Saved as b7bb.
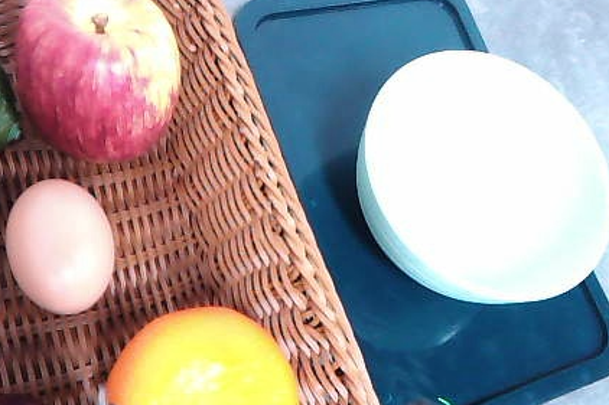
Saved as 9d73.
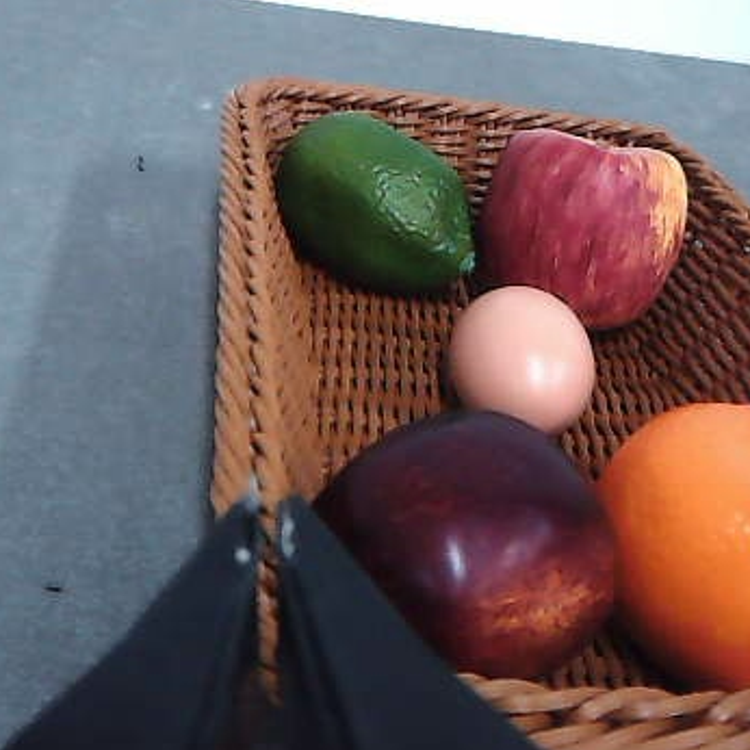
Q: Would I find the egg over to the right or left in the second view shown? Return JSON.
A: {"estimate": "right"}
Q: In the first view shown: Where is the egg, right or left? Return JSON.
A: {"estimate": "left"}
